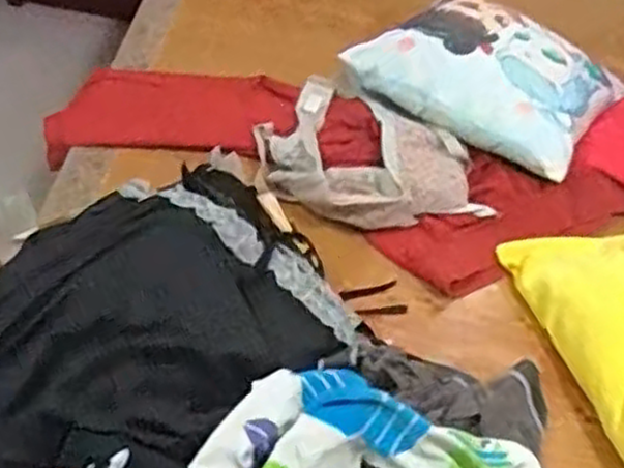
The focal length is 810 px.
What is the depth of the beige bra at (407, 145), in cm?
97.4
